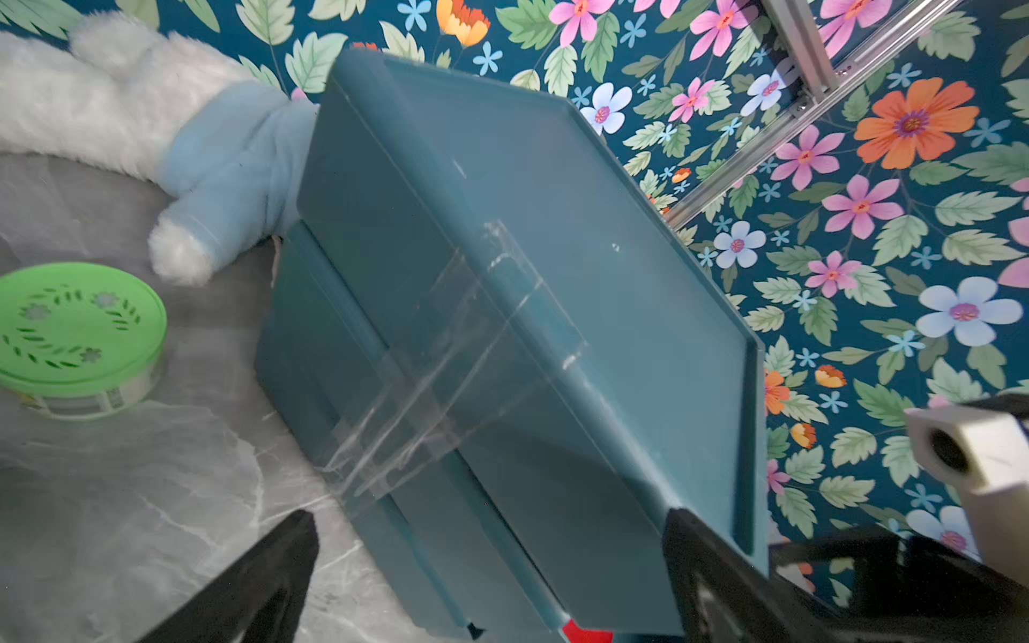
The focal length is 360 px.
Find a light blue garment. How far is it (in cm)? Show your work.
Pixel: (230, 172)
Opposite edges: (185, 228), (310, 103)
Apparent size = √((310 - 185)² + (228 - 103)²) = 177 px
True size ≈ 12.7 cm
Distance = focal length × true size / apparent size = 360 × 12.7 / 177 = 25.8 cm
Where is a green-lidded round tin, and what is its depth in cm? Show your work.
Pixel: (83, 320)
Opposite edges: (83, 263), (83, 419)
Apparent size = 419 - 263 = 156 px
True size ≈ 7.9 cm
Distance = focal length × true size / apparent size = 360 × 7.9 / 156 = 18.2 cm
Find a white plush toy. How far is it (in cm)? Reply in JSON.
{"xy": [144, 105], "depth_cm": 23.5}
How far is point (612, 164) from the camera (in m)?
0.234
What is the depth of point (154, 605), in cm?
18.4
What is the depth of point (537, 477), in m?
0.127
